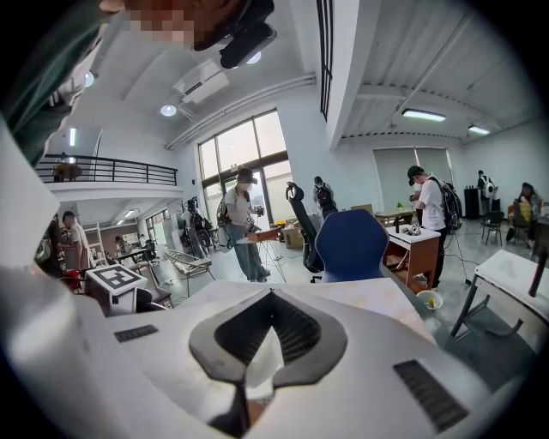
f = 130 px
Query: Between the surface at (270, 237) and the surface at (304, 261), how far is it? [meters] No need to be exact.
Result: 0.4 m
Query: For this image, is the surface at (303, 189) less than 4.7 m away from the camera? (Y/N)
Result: Y
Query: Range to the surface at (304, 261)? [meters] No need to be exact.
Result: 1.1 m
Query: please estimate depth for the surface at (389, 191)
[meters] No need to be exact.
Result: 2.7 m
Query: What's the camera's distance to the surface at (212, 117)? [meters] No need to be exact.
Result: 3.5 m
